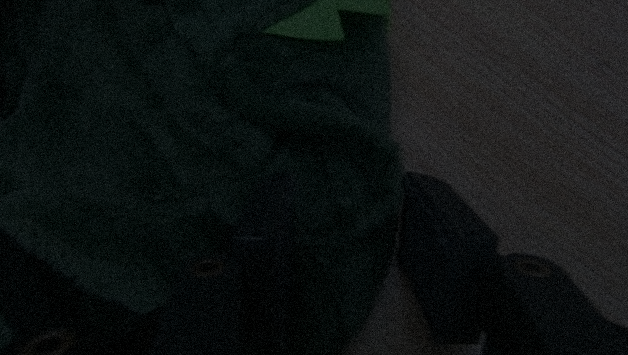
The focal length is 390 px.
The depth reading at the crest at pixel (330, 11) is 4.0 inches.
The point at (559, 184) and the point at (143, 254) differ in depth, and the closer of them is the point at (143, 254).
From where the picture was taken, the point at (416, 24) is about 5.5 inches away.
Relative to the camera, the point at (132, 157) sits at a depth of 3.6 inches.
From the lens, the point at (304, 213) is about 3.7 inches away.
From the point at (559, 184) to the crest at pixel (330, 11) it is 3.3 inches.
